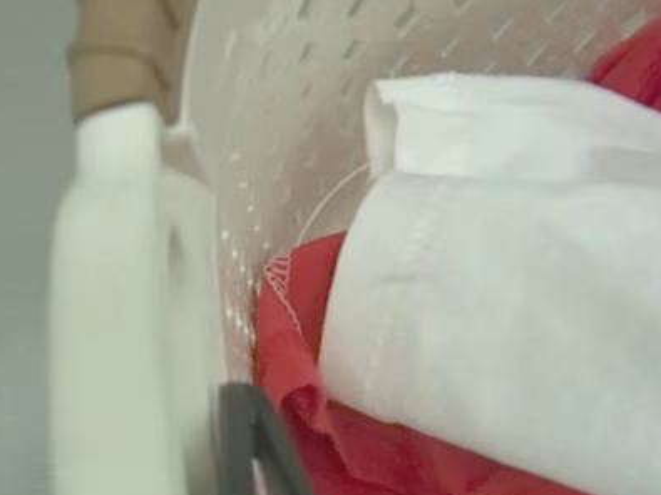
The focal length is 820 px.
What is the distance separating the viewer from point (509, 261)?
0.14m

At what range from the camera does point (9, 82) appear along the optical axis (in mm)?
374

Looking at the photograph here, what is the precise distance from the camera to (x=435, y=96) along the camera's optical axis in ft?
0.51

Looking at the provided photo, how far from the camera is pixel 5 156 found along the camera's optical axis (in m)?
0.36

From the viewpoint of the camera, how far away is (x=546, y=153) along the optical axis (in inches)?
5.94

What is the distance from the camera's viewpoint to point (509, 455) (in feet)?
0.45

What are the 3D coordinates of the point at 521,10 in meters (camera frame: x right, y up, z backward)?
(0.041, 0.052, -0.201)

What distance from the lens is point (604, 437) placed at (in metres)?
0.13

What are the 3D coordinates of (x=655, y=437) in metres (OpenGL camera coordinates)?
(0.048, -0.029, -0.128)

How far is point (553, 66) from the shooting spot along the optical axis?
217 mm

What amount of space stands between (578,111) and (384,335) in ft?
0.17

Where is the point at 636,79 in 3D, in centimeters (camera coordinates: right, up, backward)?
(6.7, 3.6, -20.3)

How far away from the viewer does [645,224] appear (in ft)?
0.44
